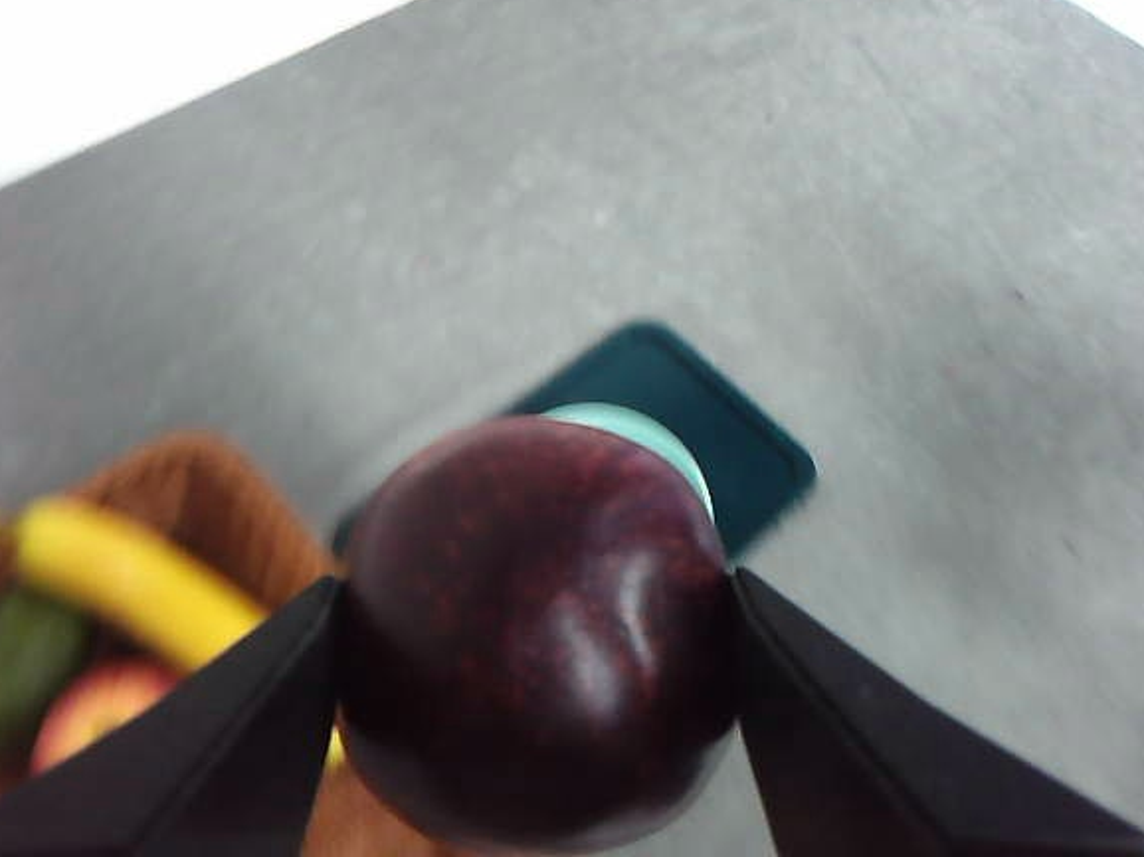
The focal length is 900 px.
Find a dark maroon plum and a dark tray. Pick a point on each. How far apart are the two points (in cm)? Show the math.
Dark maroon plum: at (541, 632), depth: about 10.1 cm
Dark tray: at (723, 442), depth: about 57.0 cm
Difference in the image plane: about 11.7 cm
Depth difference = 57.0 - 10.1 = 46.9 cm
Total distance = sqrt(difference in the image plane^2 + depth difference^2) = sqrt(11.7^2 + 46.9^2) = 48.3 cm
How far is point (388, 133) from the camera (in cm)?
69.3
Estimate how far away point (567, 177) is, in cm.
68.5
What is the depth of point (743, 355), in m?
0.612
